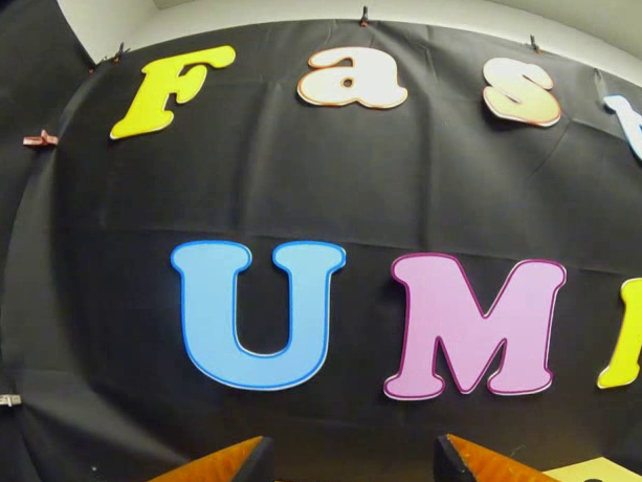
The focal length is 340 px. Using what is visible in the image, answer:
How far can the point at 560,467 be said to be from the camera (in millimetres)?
484

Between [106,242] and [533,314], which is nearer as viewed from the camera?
[533,314]

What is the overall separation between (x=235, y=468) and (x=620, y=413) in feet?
3.00

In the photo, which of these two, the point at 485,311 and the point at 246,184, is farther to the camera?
the point at 246,184

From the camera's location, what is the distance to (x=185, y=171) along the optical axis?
64.6 centimetres

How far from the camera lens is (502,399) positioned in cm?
51.9

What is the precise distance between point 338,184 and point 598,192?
0.57 meters

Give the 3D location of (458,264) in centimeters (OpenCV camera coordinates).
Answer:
(24.6, 4.3, 56.7)

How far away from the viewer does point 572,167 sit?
1.851 feet

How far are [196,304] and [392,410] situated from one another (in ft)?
1.45

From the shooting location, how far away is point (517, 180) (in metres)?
0.58

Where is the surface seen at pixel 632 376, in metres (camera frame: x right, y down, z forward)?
(0.732, 0.328, 0.469)

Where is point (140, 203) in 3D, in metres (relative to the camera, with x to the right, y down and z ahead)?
(-0.384, -0.103, 0.643)

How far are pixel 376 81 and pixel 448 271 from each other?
19.64 inches

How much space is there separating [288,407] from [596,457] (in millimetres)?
817

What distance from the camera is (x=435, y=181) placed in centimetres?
60.5

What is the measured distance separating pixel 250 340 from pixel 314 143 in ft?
1.46

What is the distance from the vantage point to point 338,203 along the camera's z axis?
61.4 cm

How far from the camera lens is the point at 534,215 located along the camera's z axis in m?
0.57

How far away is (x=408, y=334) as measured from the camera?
55.5 centimetres
